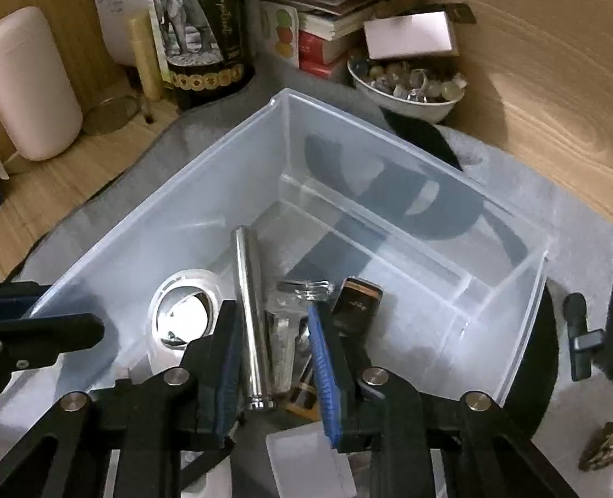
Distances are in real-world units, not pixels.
> Measure the straight-line distance from the spot at pixel (x=164, y=402) to the spot at pixel (x=265, y=369). Reply in plain English.
About 3.4 inches apart.
> How far into the scene is the spot at pixel (x=89, y=352), counting from the camera? Reply in plain English.
It's roughly 6.3 inches from the lens.
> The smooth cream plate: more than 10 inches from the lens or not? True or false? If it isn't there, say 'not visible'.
not visible
> Distance, the black-gold lighter seen at (x=355, y=303) to the spot at pixel (x=476, y=162)? Reply in plain English. If it isn't there, say 'not visible'.
I get 6.8 inches.
> How far from the camera would you say the metal rod is? Reply in plain English. If it isn't there, say 'not visible'.
6.6 inches from the camera.
